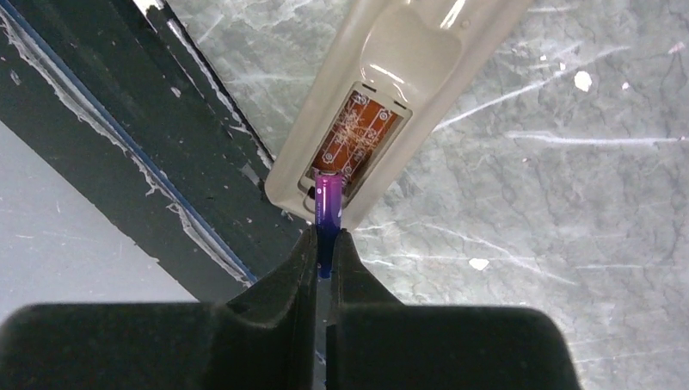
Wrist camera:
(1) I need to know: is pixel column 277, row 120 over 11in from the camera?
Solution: no
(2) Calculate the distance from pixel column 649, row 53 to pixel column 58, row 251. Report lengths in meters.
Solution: Somewhere around 0.340m.
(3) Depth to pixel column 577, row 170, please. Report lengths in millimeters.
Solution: Estimated at 162mm.
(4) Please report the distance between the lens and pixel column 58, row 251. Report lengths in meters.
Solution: Its depth is about 0.253m.
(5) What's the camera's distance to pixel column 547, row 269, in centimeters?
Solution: About 20.2cm from the camera.
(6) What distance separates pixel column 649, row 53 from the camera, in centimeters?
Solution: I'd estimate 13.0cm.
